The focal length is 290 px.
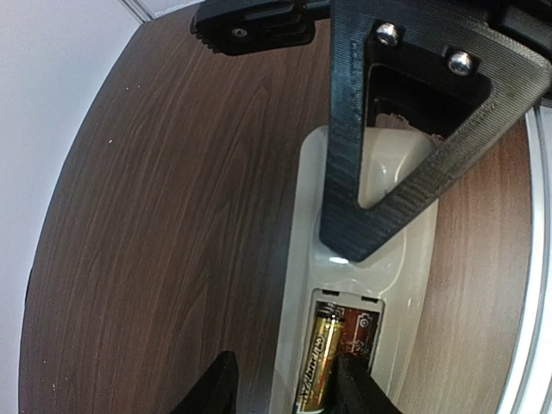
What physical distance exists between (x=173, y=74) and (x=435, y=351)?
0.472 meters

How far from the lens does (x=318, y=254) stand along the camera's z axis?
8.9 centimetres

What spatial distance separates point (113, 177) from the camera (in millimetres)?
366

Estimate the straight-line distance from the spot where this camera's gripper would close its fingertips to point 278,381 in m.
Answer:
0.010

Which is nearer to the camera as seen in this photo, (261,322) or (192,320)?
(261,322)

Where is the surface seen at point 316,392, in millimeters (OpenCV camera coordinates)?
(12, 61, 87)

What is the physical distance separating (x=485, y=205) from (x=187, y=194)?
285 millimetres

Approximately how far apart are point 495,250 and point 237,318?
0.721 ft

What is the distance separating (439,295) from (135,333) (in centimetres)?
30.0

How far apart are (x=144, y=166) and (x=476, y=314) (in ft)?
1.278

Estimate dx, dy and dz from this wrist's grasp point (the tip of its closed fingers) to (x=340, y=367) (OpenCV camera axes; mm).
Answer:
(17, -4, -10)

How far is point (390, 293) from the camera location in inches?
3.22

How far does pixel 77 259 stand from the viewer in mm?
352

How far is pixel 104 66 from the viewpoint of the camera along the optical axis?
519 mm

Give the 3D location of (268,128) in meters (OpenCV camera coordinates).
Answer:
(-0.015, -0.090, 0.287)

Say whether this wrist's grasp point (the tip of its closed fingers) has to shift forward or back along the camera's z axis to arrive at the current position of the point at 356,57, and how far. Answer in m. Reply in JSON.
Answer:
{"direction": "back", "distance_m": 0.023}

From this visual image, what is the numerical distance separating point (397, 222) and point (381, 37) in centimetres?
5.1

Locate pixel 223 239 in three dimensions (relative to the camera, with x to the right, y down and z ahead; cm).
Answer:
(-5.6, 2.2, 26.7)

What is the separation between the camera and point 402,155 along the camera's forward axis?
0.081 metres

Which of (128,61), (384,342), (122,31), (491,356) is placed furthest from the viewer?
(122,31)

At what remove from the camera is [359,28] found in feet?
0.220

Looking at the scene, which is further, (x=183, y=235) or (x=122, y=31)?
(x=122, y=31)

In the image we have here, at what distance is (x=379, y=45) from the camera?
0.070 meters

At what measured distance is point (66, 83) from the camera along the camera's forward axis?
44.9 centimetres

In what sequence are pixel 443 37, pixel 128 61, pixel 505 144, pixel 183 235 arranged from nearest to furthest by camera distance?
pixel 443 37 < pixel 505 144 < pixel 183 235 < pixel 128 61

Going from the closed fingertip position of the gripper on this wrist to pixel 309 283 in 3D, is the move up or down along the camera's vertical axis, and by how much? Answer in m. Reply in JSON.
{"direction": "up", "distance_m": 0.031}
